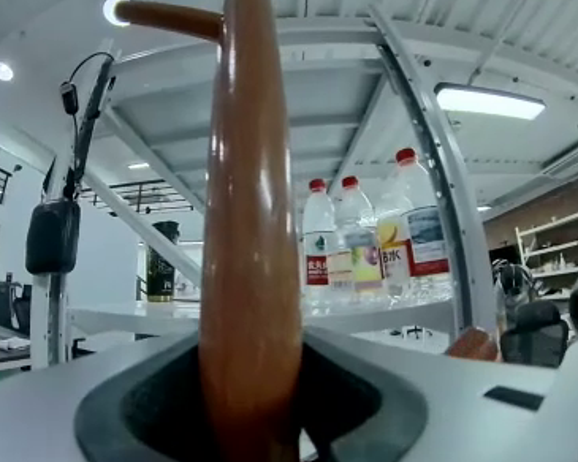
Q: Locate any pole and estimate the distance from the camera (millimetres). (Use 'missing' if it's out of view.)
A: 250,228, 90mm
